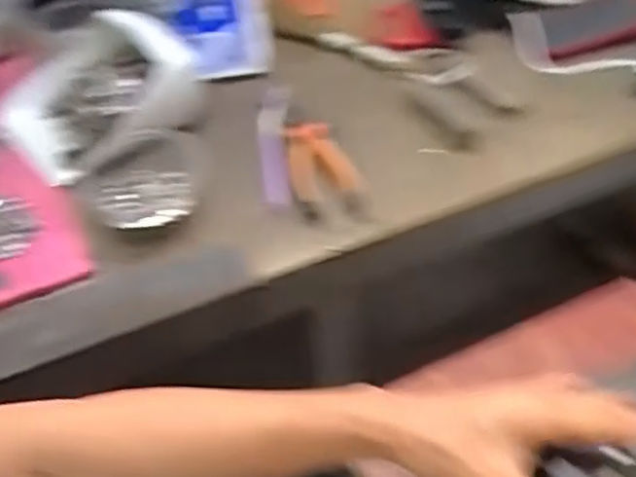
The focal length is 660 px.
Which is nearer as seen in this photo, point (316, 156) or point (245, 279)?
point (245, 279)

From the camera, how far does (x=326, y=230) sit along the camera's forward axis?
1.923 feet

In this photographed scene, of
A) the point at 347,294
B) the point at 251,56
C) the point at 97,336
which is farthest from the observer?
the point at 251,56

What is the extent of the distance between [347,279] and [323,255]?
5.8 centimetres

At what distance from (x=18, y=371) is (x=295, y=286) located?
226 millimetres

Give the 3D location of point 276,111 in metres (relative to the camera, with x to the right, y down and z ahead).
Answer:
(-0.044, -0.135, 0.706)

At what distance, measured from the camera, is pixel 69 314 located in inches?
20.59

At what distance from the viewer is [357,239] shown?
1.920 feet

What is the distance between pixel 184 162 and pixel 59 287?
159 millimetres

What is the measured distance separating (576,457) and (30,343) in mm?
391

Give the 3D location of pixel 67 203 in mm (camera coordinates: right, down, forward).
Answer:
(-226, -31, 599)

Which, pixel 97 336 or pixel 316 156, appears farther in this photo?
pixel 316 156

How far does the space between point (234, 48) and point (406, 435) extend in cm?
49.1

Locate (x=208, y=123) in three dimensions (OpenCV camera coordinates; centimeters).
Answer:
(-10.6, -11.2, 64.4)

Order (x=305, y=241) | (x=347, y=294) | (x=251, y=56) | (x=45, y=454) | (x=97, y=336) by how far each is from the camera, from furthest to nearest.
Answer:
1. (x=251, y=56)
2. (x=347, y=294)
3. (x=305, y=241)
4. (x=97, y=336)
5. (x=45, y=454)

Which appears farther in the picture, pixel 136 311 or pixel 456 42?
pixel 456 42

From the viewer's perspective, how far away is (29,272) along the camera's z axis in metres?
0.554

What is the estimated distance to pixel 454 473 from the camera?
356 mm

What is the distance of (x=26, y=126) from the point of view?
0.668 m

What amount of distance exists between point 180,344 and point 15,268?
0.153 meters

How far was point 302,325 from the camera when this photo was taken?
2.062ft

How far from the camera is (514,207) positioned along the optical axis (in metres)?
0.617

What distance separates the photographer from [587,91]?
70.4 cm
